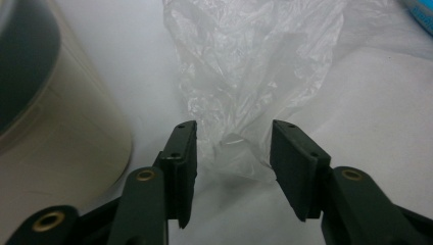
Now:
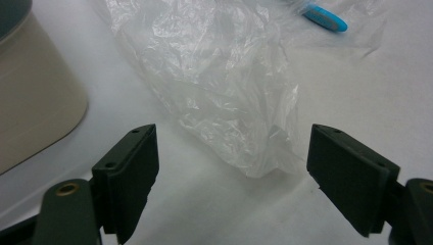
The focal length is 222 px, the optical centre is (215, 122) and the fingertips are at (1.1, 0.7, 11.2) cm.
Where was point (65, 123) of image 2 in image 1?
[116, 167]
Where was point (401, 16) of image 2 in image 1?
out of view
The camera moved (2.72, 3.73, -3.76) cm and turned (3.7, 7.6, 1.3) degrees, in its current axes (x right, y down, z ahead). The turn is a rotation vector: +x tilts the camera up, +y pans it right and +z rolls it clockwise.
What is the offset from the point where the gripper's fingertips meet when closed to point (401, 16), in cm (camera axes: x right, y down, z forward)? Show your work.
Same point in image 1: out of view, so can't triangulate
Depth by eye ≈ 21.4 cm
Right of the camera ≈ 18.2 cm
Down from the camera ≈ -10.3 cm
From the fingertips = (right, down, depth) − fingertips = (18.2, -10.3, 21.4) − (1.1, 0.7, 11.2) = (17.1, -11.0, 10.2) cm
Between the fingers? no
